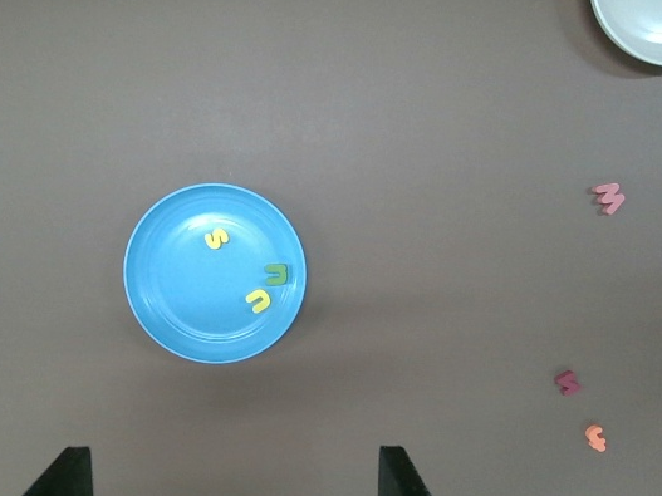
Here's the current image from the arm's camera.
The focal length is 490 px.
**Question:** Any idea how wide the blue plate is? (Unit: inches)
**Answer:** 7.7 inches.

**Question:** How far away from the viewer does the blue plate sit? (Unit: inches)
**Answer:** 21.4 inches.

